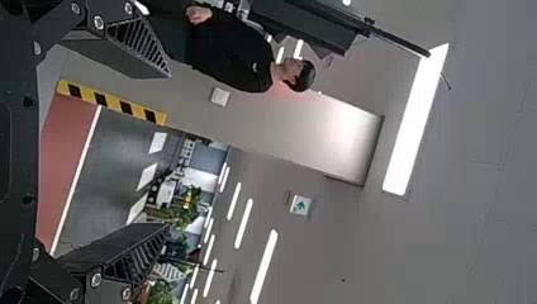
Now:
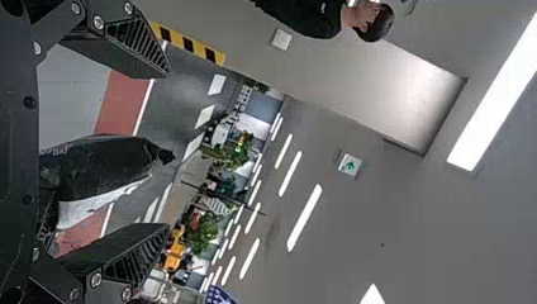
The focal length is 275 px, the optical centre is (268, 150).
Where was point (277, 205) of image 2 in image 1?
[235, 259]
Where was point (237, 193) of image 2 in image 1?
[190, 253]
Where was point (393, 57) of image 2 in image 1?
[320, 104]
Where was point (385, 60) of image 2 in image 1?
[314, 107]
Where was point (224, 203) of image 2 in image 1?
[177, 267]
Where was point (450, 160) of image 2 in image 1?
[384, 187]
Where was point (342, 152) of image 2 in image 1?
[291, 194]
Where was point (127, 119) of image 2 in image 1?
[60, 187]
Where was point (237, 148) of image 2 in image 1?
[185, 205]
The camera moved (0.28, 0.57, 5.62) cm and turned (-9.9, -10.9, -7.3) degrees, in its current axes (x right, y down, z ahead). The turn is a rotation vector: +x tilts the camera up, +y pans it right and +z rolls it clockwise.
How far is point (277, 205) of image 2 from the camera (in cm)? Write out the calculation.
Match in image 1: (235, 259)
Lens distortion: small
Without the rotation = (235, 259) rotated by (9.9, 10.9, 7.3) degrees = (278, 205)
Shift in x = 278 - 277 = 1 px, too small to triangulate
Depth ≈ 683.4 cm
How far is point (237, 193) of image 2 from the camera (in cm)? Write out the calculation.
Match in image 1: (190, 253)
Lens distortion: small
Without the rotation = (190, 253) rotated by (9.9, 10.9, 7.3) degrees = (238, 192)
Shift in x = 238 - 237 = 1 px, too small to triangulate
Depth ≈ 1040.5 cm
